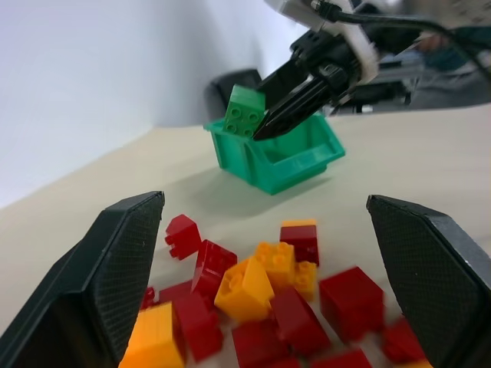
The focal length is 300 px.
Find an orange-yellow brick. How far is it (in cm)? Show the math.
Pixel: (244, 294)
Edge pixels: (236, 319), (258, 262)
Size in the image = √((258 - 236)² + (319 - 262)²) = 61 px
Physical size ≈ 4.1 cm
Distance from the camera = focal length · physical size / size in the image = 300 · 4.1 / 61 = 20.2 cm
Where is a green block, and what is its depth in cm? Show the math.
Pixel: (244, 115)
Edge pixels: (228, 107), (263, 117)
Size in the image = √((263 - 228)² + (117 - 107)²) = 36 px
Physical size ≈ 3.0 cm
Distance from the camera = focal length · physical size / size in the image = 300 · 3.0 / 36 = 25.0 cm
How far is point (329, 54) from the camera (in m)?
0.24
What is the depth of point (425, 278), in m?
0.07
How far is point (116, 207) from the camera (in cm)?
7.9
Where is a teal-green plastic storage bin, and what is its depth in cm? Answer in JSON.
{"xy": [273, 165], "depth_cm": 37.5}
